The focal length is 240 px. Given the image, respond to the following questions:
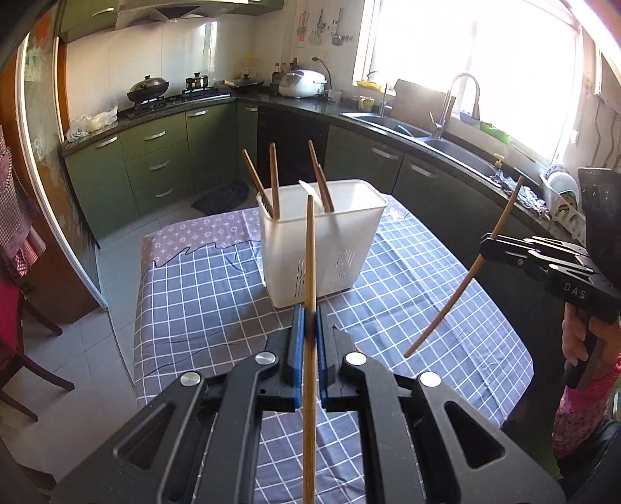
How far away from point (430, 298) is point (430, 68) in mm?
1478

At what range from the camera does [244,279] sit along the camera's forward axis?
0.365m

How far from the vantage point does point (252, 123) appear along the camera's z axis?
1.428m

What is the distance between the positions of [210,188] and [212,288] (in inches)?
65.30

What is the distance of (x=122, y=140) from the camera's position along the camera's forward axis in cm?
100.5

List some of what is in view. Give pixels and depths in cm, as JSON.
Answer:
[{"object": "checked tablecloth", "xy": [202, 295], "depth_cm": 33.4}, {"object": "wooden chopstick", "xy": [309, 248], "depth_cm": 14.5}, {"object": "white slotted basket", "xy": [330, 248], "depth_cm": 27.7}, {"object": "sink", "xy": [408, 130], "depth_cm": 106.5}]

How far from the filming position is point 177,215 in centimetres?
159.7

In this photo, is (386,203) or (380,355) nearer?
(386,203)

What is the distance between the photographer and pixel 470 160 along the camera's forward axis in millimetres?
929

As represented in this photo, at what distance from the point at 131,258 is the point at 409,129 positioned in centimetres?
184.3

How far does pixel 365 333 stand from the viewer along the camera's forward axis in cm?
31.6

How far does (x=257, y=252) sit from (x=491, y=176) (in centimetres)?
89.6

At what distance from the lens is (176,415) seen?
0.156 feet

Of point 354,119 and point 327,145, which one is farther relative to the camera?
point 327,145

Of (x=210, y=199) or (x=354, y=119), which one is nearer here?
(x=354, y=119)

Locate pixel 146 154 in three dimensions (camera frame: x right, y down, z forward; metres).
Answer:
(-1.054, -0.646, 1.191)

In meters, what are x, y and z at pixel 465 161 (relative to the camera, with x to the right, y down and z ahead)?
(0.790, -0.467, 0.949)

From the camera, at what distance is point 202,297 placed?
331 mm
